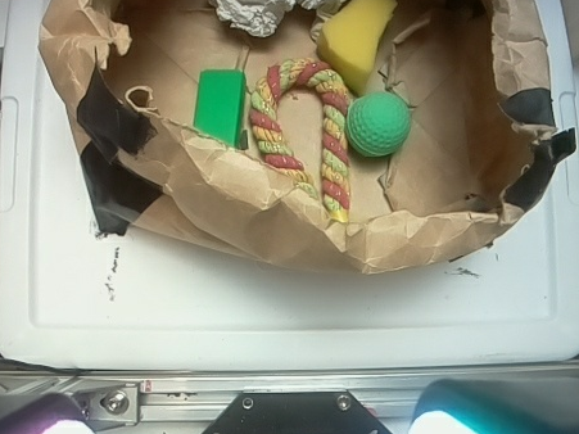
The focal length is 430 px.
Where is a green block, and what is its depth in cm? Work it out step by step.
Position in the image: (220, 104)
Edge pixels: (197, 104), (243, 109)
Apparent size = √((243 - 197)² + (109 - 104)²) = 46 px
Physical size ≈ 3.0 cm
Depth = focal length · physical size / apparent size = 430 · 3.0 / 46 = 28.0 cm
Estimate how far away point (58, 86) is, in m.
0.203
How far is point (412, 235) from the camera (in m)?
0.187
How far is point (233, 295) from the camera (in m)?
0.281
